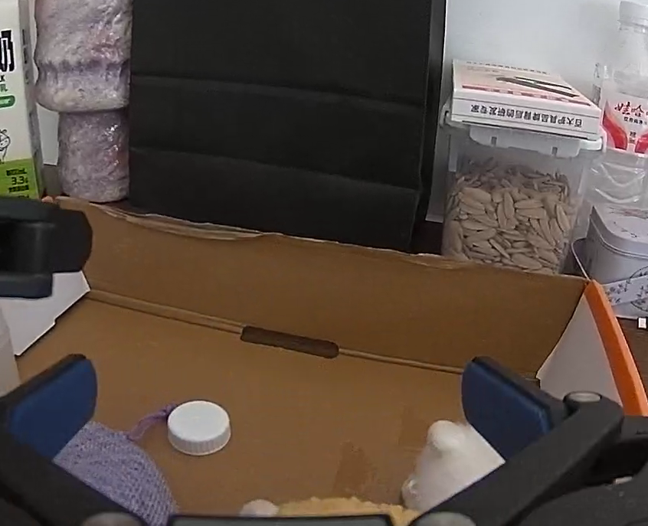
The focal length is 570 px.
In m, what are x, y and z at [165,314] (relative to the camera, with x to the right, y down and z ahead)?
(-0.099, 0.033, 0.348)

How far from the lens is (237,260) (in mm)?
321

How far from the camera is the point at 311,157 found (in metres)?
0.432

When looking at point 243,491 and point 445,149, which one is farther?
point 445,149

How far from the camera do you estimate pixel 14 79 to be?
0.442 m

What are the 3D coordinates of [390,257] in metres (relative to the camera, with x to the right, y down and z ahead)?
(0.035, -0.003, 0.298)

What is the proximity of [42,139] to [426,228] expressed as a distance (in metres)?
0.407

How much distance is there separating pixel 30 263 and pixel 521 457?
10.4cm

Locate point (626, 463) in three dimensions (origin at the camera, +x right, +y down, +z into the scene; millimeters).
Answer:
(51, 34, 82)

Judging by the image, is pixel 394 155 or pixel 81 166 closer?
pixel 394 155

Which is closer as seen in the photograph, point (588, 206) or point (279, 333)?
point (279, 333)

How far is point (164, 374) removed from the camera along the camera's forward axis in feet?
0.987

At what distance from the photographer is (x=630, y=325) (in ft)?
1.228

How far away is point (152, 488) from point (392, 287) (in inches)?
6.40

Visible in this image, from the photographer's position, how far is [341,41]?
388 mm

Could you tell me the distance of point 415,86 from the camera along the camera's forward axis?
382 mm

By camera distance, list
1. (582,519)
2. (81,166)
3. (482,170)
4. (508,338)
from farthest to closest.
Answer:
(81,166), (482,170), (508,338), (582,519)

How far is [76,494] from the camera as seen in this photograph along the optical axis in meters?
0.061

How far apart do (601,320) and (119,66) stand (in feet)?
1.403

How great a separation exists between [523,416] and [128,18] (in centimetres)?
47.2

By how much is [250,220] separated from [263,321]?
0.151 meters

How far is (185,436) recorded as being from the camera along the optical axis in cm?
24.9

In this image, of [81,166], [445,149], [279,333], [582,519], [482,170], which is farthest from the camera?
[81,166]
